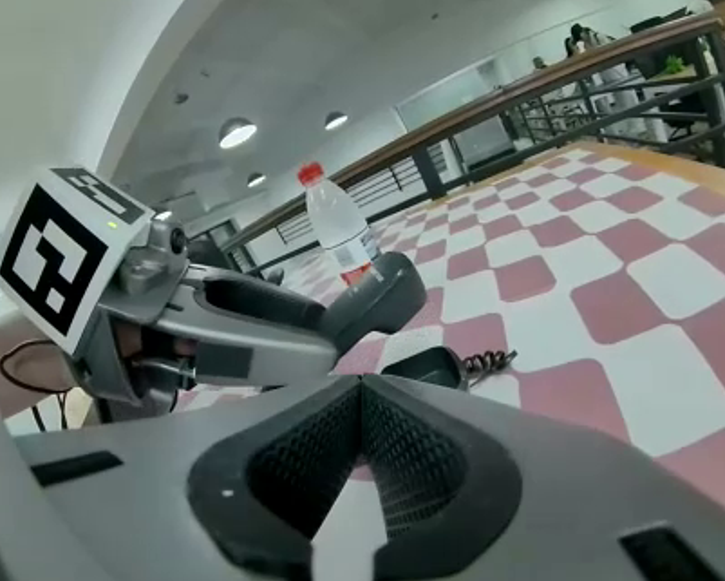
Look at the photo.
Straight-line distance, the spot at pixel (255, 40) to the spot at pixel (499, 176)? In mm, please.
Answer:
About 3846 mm.
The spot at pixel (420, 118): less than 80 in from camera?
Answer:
No.
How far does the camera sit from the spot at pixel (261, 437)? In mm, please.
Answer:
About 69 mm.
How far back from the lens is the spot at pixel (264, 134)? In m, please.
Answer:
About 4.589 m.
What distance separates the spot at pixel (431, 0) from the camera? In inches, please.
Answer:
About 110.2 in.
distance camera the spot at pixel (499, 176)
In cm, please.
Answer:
About 70.4 cm.
